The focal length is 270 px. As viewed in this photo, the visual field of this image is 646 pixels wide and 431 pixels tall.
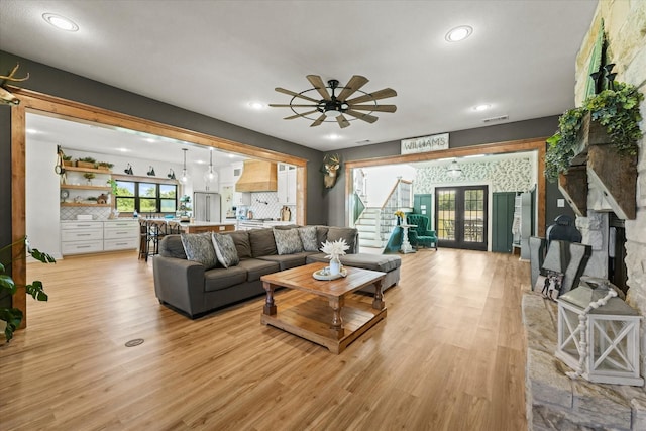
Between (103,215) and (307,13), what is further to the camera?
(103,215)

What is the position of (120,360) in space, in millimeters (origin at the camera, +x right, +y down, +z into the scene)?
(-1654, 1188, 2178)

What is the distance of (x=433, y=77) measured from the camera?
10.3 feet

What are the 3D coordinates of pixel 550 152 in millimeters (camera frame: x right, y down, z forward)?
(1906, -524, 2230)

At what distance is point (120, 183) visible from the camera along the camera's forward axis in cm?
794

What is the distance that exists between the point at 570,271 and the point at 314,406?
2.34m

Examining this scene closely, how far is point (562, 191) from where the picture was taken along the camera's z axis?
246 centimetres

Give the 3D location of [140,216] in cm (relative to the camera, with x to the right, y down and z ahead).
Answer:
(-566, 3, 827)

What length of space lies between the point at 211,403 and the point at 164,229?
5.41m

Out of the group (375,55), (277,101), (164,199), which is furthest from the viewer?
(164,199)

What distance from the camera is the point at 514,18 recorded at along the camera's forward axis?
2.18 metres

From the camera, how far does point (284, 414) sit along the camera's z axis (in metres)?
1.63

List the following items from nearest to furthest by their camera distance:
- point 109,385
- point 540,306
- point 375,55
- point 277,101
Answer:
point 109,385, point 540,306, point 375,55, point 277,101

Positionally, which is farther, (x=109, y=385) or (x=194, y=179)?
(x=194, y=179)

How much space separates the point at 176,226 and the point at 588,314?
6.44 meters

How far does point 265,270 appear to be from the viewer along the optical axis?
3756mm

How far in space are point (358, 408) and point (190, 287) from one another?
2.13 m

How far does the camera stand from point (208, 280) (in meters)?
3.05

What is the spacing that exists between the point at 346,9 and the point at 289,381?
287 cm

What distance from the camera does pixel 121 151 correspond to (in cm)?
720

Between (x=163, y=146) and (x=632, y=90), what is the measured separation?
7.71 m

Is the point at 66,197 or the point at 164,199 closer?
the point at 66,197

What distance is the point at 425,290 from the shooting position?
4059 mm
